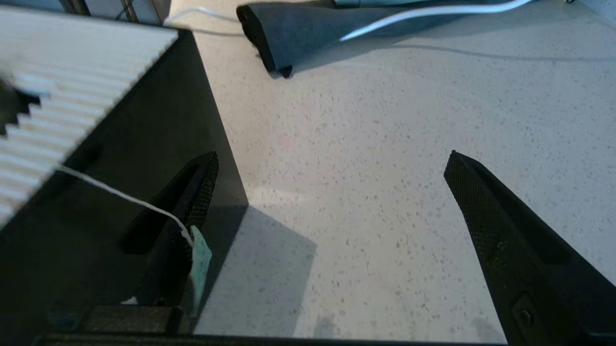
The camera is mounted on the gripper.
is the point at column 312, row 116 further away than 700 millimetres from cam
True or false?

false

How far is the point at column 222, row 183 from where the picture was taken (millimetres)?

roughly 196 millimetres

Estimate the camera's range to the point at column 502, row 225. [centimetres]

roughly 8.4 centimetres

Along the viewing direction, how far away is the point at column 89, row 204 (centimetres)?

roughly 10.9 centimetres

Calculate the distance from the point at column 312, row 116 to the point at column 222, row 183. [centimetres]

roughly 14.3 centimetres

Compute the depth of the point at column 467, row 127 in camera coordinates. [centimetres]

roughly 29.6 centimetres

